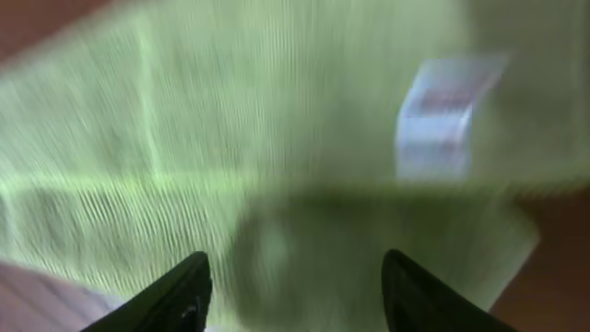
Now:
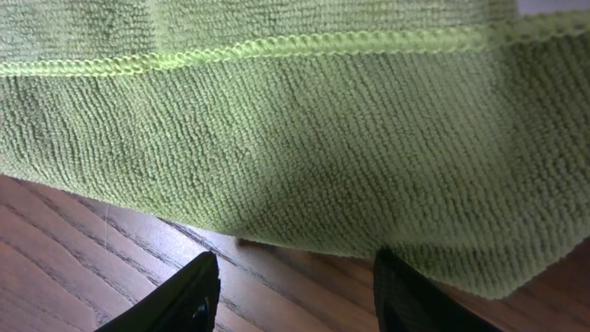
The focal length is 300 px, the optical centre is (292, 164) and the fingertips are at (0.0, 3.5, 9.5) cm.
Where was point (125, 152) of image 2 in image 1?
[122, 253]
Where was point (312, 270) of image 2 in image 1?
out of view
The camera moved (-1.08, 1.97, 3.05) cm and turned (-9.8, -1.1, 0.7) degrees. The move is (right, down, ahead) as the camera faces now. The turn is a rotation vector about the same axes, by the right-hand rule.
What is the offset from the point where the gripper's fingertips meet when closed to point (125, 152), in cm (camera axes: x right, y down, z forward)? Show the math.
In image 1: (122, 253)
Lens distortion: small
Corrected for the turn = (122, 253) rotated by (9.8, 1.1, -0.7) degrees = (136, 201)
Parallax in y = 201 − 152 = 49 px
Pixels from centre = 201 − 164 = 37 px
Depth = (focal length × move down − pixels from centre × move ahead) ÷ parallax = (300 × 1.97 − 37 × 3.05) ÷ 49 = (591 − 112.85) ÷ 49 = 478.15 ÷ 49 = 9.8 cm
Right of the camera = (x − centre x) × depth ÷ focal length = (125 − 292) × 9.8 ÷ 300 = -5.5 cm
Down from the camera = (y − centre y) × depth ÷ focal length = (152 − 164) × 9.8 ÷ 300 = -0.4 cm
Offset = (right, down, depth) − fingertips = (-5.5, -0.4, 9.8) − (0.0, 3.5, 9.5) = (-5.5, -3.9, 0.3) cm
Between the fingers? no
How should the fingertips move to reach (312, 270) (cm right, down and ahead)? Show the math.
In image 1: out of view, so can't triangulate
Estimated depth ≈ 10.8 cm
Right of the camera = (x − centre x) × depth ÷ focal length = (312 − 292) × 10.8 ÷ 300 = 0.7 cm
Down from the camera = (y − centre y) × depth ÷ focal length = (270 − 164) × 10.8 ÷ 300 = 3.8 cm
Offset = (right, down, depth) − fingertips = (0.7, 3.8, 10.8) − (0.0, 3.5, 9.5) = (0.7, 0.3, 1.3) cm
Between the fingers? maybe
